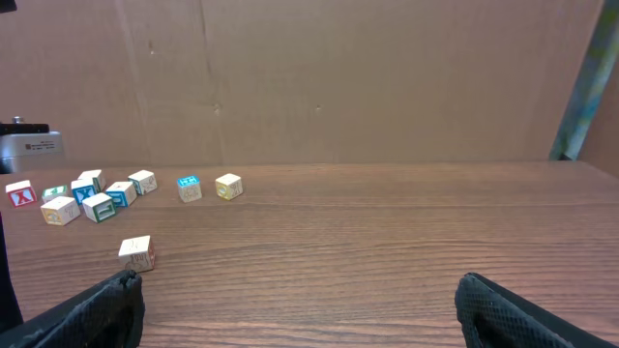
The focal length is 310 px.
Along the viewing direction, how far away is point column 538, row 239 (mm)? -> 405
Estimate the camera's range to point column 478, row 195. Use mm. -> 510
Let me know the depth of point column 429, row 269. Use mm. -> 358
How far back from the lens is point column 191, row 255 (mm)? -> 386
